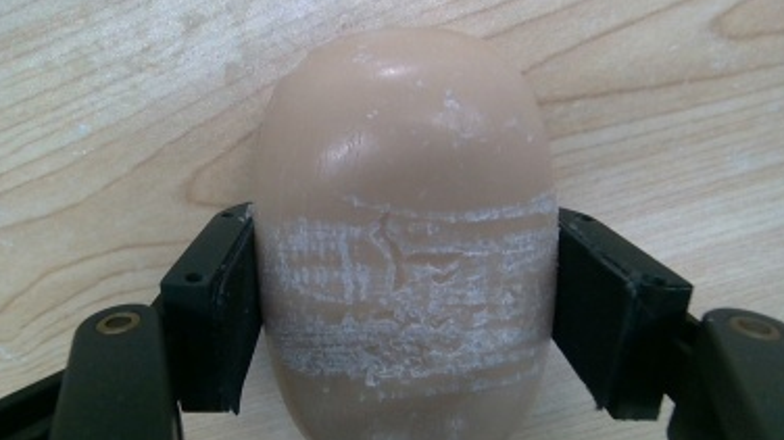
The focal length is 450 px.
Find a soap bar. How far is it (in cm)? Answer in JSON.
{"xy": [405, 203], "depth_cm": 6.8}
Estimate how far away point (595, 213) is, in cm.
10.2
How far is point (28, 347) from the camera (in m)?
0.112
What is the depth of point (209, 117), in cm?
9.8
